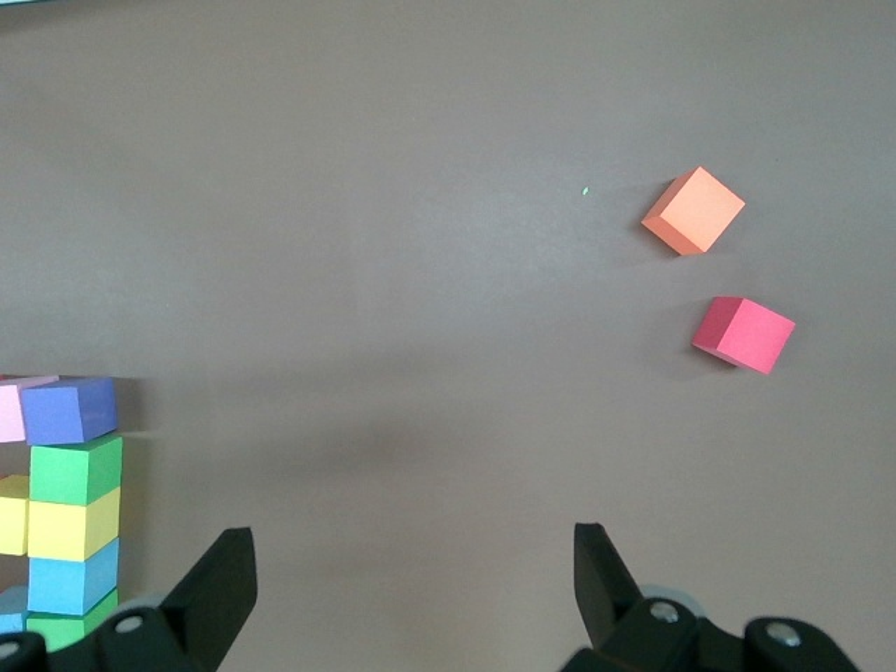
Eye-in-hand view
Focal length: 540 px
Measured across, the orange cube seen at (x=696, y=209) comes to 0.069 m.
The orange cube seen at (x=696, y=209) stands 0.059 m high.
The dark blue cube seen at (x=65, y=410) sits 0.550 m from the camera.
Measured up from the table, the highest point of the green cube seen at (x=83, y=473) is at 0.071 m.
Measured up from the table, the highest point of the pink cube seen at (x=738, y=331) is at 0.056 m.
